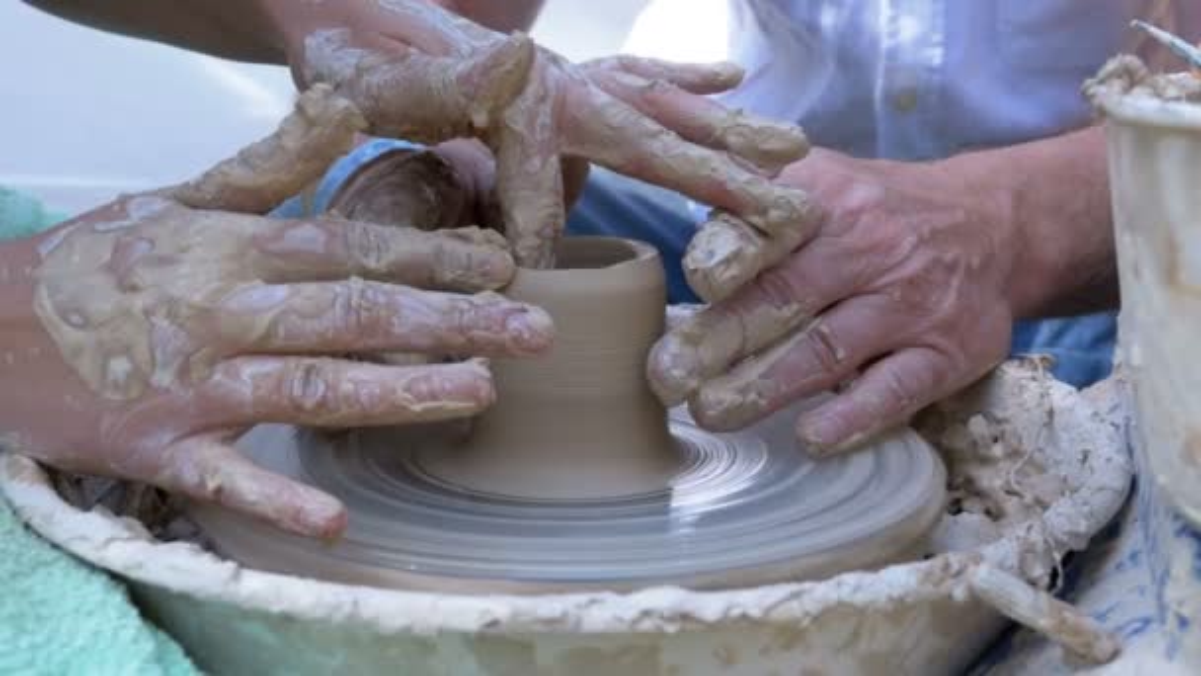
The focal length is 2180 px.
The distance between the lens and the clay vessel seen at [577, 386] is 990 mm.
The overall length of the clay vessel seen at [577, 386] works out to 125 mm.
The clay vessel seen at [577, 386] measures 82 mm across.
